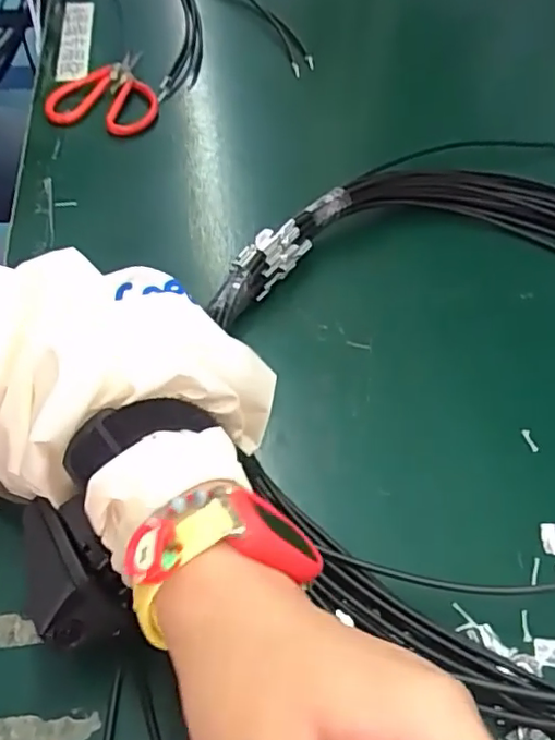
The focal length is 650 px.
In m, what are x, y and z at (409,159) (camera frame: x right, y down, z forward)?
(0.098, -0.156, 0.496)

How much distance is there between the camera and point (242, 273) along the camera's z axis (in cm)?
39.7

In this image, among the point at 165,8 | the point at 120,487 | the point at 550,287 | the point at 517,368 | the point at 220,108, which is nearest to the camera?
the point at 120,487

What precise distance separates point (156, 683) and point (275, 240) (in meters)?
0.265

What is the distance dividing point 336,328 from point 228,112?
1.049 metres

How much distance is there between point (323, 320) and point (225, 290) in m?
0.067

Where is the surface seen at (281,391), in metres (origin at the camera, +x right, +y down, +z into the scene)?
(0.002, 0.013, 0.374)

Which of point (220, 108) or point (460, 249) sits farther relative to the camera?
point (220, 108)

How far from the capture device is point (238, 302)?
40.3cm

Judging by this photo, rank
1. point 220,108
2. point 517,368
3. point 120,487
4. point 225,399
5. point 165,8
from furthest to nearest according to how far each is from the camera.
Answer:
point 220,108, point 165,8, point 517,368, point 225,399, point 120,487

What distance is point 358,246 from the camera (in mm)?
465

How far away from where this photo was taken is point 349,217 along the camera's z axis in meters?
0.462

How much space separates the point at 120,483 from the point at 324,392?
18.5cm

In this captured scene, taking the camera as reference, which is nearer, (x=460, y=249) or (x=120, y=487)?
(x=120, y=487)

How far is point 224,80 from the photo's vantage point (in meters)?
1.227

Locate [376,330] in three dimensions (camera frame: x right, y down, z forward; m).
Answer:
(0.062, -0.024, 0.408)

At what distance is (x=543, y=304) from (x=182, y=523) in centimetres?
31.4

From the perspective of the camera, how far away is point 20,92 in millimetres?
848

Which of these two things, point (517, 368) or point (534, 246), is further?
point (534, 246)

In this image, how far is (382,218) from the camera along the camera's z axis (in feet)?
1.557

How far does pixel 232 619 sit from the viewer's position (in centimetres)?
17.7

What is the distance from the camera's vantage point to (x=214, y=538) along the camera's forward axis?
0.643 ft

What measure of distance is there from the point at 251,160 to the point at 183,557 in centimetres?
135.1
